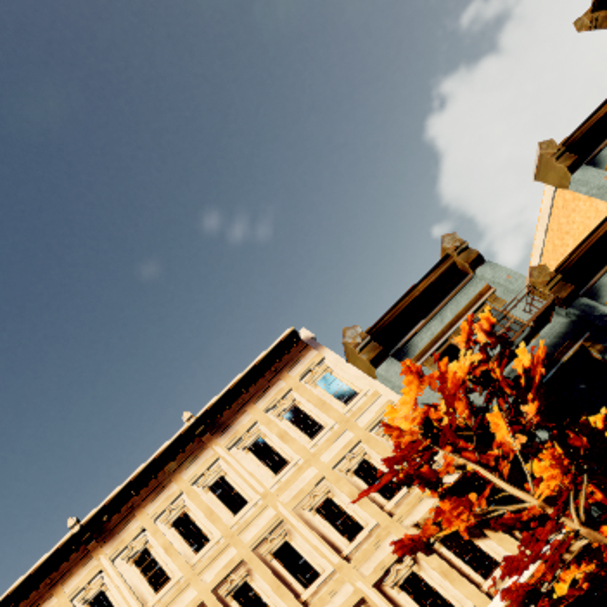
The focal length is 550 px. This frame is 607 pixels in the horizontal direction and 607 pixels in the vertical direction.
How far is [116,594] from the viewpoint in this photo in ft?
49.5

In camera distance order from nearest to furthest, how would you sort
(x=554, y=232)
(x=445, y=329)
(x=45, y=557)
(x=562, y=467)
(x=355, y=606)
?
(x=562, y=467)
(x=355, y=606)
(x=45, y=557)
(x=445, y=329)
(x=554, y=232)

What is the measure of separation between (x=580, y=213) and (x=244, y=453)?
1524cm

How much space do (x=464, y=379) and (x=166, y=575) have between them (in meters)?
10.1

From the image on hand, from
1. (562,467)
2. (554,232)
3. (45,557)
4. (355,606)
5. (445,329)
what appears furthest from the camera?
(554,232)

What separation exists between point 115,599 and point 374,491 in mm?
8314

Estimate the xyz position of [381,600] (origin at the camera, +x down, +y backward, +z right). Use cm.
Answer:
(768, -1397, 196)

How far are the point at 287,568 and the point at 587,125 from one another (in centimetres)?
1890

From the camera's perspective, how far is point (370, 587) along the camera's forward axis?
46.6 ft

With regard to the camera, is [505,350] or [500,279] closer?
[505,350]

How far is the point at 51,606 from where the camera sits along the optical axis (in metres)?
15.0

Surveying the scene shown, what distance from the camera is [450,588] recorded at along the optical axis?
1414cm

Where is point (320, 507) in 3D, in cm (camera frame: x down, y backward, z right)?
(604, -1600, 46)

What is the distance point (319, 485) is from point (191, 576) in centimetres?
464

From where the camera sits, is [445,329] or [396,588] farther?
[445,329]

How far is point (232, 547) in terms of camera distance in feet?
50.6

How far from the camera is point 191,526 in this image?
16152 mm

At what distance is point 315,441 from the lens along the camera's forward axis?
56.8 ft

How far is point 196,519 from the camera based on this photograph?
53.3ft

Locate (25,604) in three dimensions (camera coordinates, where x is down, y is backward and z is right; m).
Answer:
(9.29, -15.02, -8.54)

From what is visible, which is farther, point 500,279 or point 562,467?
point 500,279

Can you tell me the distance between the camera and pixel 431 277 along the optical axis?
1959 cm

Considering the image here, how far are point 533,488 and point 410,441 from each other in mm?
3081
